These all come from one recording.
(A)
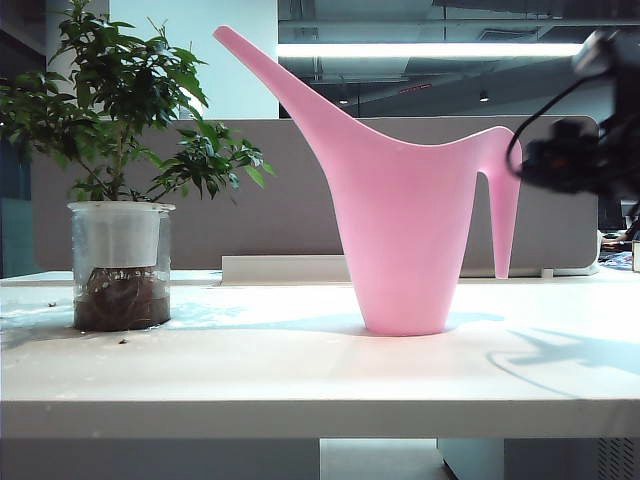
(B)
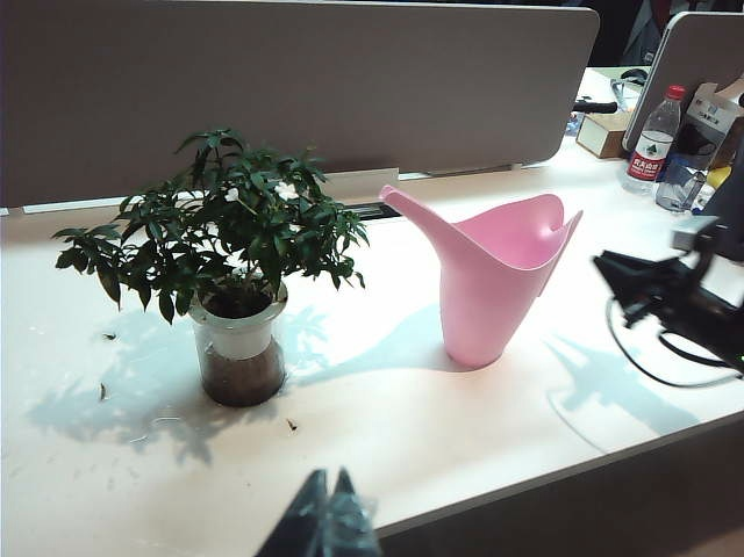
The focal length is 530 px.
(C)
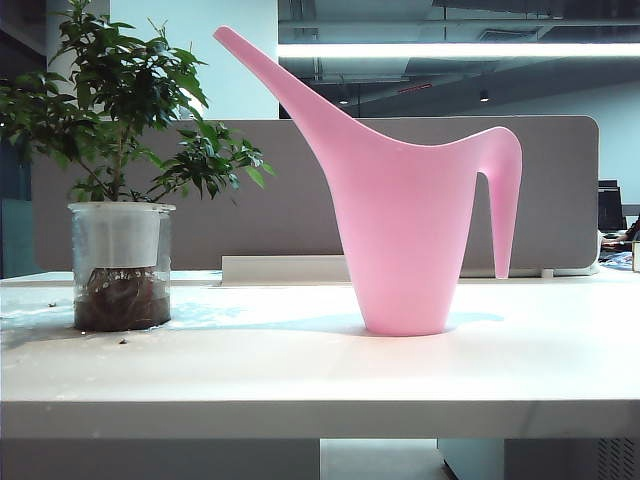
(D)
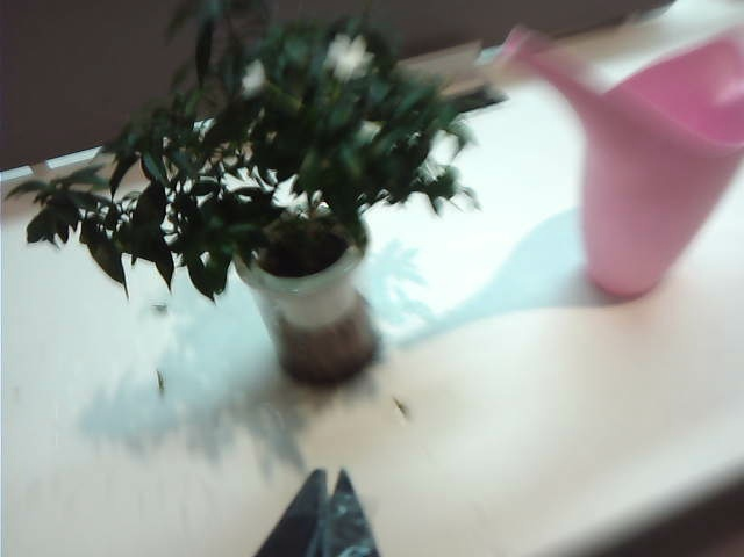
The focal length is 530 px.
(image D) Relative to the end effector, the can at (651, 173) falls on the right.
